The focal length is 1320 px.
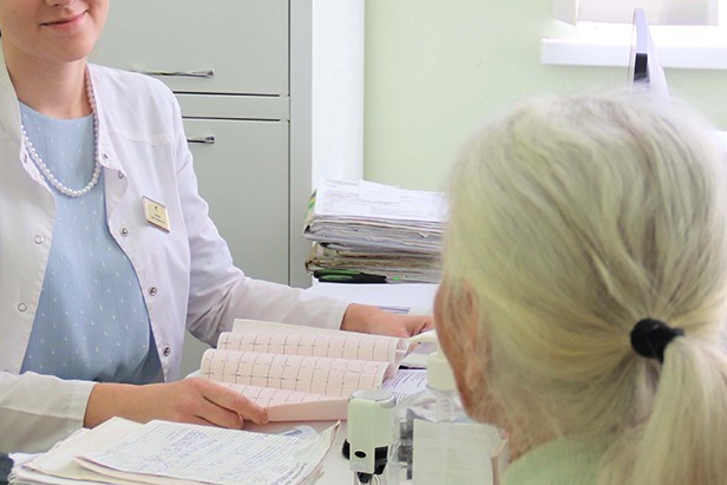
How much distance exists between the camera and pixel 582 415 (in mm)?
811

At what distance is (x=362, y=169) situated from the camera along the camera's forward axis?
312 centimetres

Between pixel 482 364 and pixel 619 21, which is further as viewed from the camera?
pixel 619 21

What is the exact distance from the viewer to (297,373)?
1646mm

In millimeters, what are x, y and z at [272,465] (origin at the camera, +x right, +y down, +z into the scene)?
(-91, 222, 1332)

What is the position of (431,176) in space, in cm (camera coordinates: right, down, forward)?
(16, -15, 309)

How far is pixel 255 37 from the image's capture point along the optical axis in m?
2.50

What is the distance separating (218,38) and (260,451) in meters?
1.29

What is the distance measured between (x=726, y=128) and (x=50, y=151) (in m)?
1.68

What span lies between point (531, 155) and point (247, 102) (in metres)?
1.77

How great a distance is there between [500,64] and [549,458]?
2279mm

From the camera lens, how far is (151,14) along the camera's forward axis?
2538 mm

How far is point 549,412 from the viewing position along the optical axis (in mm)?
824

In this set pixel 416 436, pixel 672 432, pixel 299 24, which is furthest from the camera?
pixel 299 24

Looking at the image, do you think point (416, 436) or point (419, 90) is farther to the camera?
point (419, 90)

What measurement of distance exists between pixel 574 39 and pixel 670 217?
227 centimetres

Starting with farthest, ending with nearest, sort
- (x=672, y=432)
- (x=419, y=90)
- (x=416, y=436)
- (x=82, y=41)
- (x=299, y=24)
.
(x=419, y=90) → (x=299, y=24) → (x=82, y=41) → (x=416, y=436) → (x=672, y=432)

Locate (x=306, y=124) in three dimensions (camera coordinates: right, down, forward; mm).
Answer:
(-109, -225, 2518)

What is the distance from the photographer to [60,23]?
6.15 ft

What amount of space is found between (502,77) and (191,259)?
3.87ft

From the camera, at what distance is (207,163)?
257 centimetres

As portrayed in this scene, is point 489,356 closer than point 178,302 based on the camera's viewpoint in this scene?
Yes

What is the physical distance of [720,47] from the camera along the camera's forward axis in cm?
291
